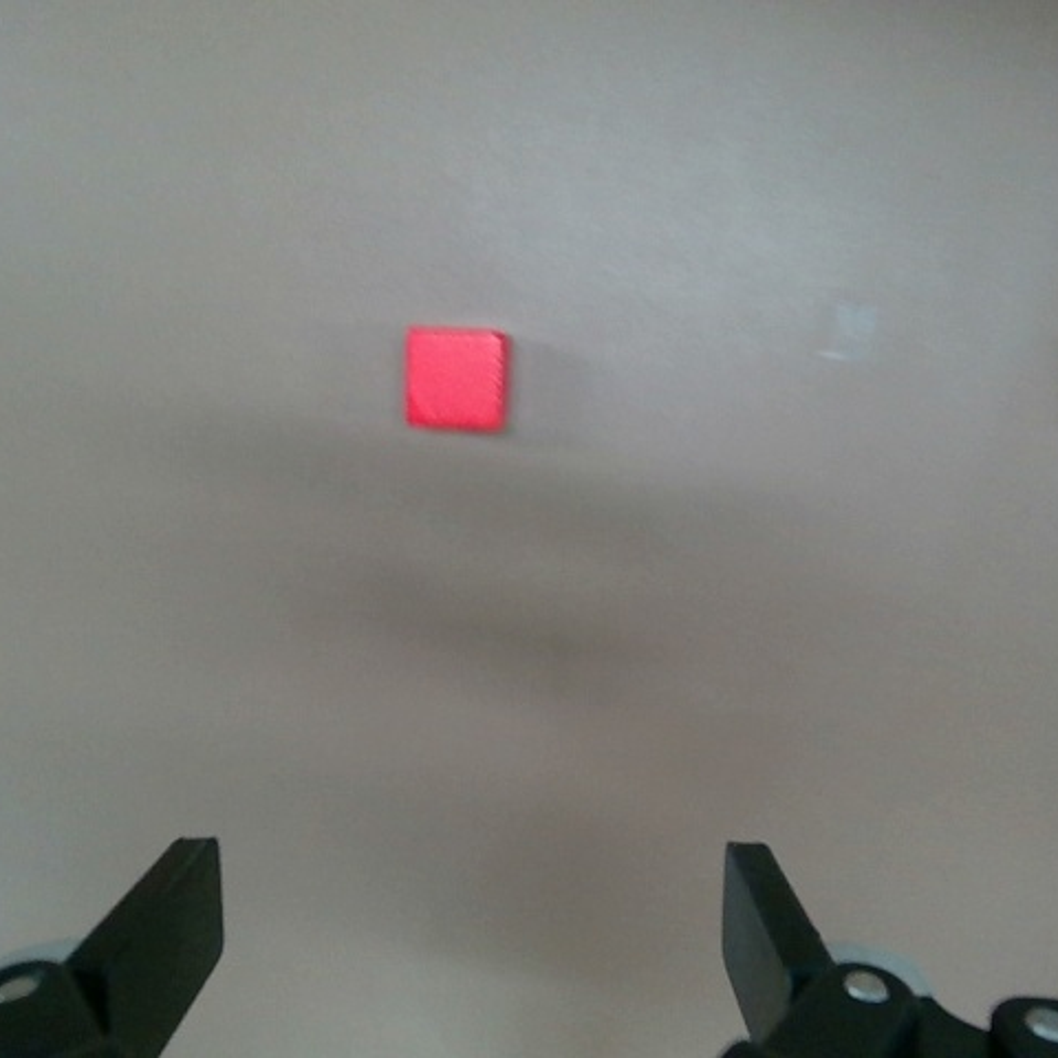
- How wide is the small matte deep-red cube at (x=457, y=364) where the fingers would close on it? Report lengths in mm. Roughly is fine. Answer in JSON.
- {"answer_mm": 50}
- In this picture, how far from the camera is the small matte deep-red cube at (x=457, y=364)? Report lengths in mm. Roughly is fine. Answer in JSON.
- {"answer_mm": 427}
